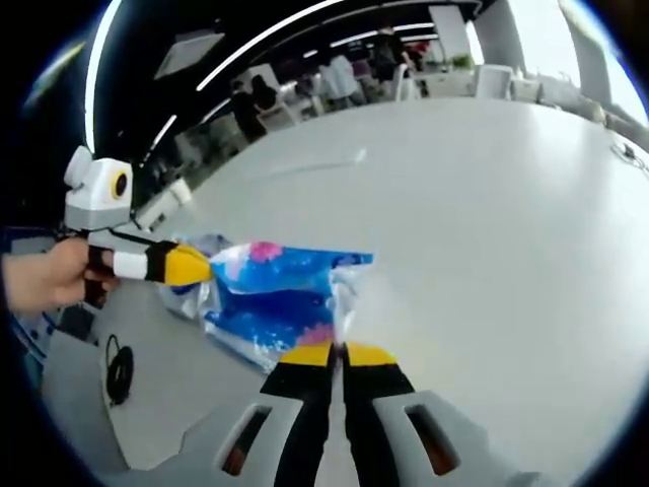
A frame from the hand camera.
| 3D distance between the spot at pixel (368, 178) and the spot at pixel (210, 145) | 496.9cm. |
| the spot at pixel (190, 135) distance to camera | 351.2cm. |
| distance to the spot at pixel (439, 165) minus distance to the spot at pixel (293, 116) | -208.5cm. |
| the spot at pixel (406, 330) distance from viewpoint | 12.1cm. |
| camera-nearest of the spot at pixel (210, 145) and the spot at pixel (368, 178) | The spot at pixel (368, 178). |
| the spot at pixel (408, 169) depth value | 25.5cm. |
